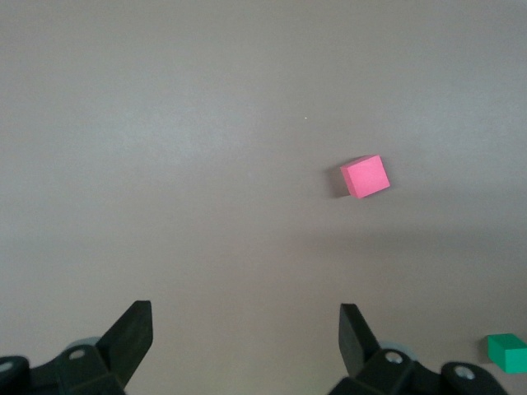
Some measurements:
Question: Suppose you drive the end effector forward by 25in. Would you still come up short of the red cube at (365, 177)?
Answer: No

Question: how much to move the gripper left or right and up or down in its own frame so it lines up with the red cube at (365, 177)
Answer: It's 7.2in right and 2.7in up.

